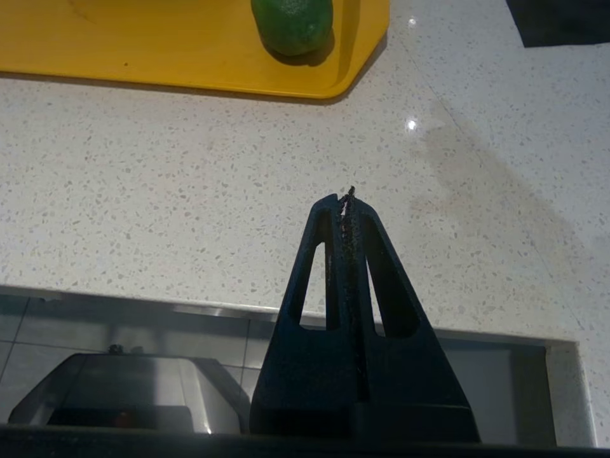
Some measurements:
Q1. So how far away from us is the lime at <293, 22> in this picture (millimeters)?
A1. 298 mm

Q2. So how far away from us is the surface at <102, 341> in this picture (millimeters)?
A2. 1116 mm

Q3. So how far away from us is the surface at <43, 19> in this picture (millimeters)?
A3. 360 mm

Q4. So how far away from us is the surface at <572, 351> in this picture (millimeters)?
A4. 277 mm

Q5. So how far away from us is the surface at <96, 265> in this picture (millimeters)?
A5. 282 mm

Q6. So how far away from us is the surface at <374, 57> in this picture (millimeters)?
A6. 361 mm

